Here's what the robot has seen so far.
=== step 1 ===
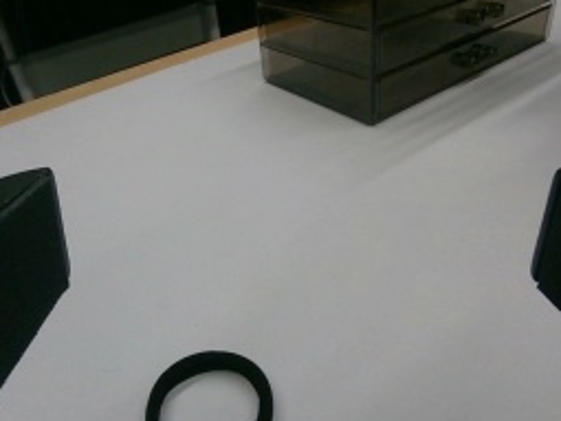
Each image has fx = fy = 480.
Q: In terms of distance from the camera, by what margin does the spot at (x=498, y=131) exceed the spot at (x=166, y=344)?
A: 0.122m.
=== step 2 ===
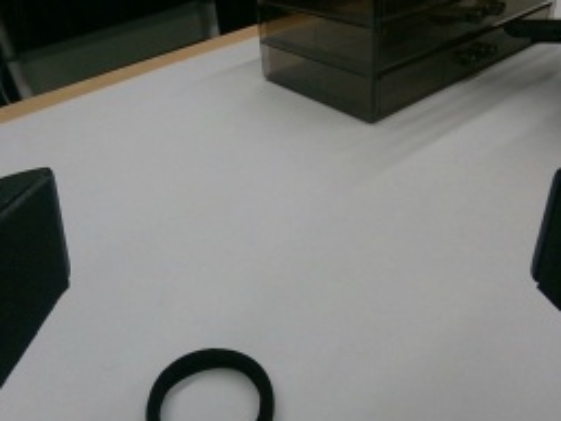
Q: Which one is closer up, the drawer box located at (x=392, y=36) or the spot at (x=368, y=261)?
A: The spot at (x=368, y=261).
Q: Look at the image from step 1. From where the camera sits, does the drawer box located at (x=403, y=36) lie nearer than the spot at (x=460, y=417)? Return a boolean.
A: False
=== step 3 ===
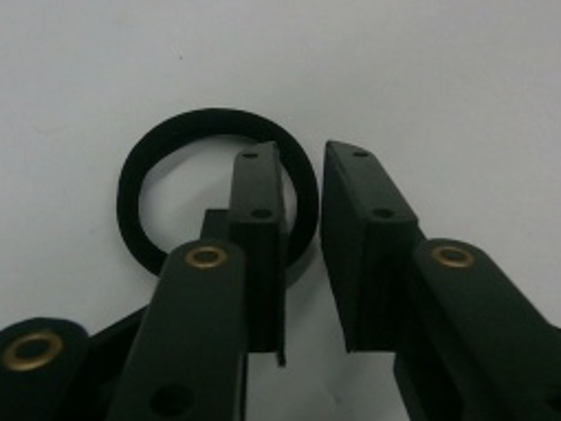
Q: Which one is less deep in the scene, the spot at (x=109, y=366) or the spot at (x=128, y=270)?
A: The spot at (x=109, y=366).
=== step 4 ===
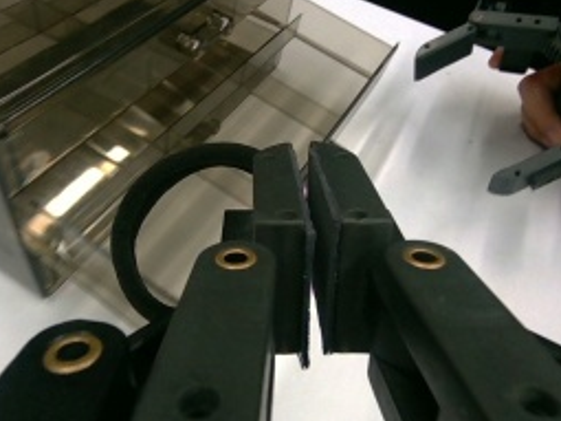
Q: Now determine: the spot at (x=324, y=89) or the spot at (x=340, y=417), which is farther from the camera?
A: The spot at (x=324, y=89).
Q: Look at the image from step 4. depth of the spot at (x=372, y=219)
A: 0.084m.
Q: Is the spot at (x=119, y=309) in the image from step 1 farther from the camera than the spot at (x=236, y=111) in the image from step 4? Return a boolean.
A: False
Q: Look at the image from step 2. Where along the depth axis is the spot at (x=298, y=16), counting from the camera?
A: 0.360m.
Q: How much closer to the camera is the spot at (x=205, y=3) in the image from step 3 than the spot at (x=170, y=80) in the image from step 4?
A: 0.089m.
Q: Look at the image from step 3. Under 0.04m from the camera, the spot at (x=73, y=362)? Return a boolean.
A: False
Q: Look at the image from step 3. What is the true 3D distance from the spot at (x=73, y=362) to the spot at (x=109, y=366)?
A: 0.010m.
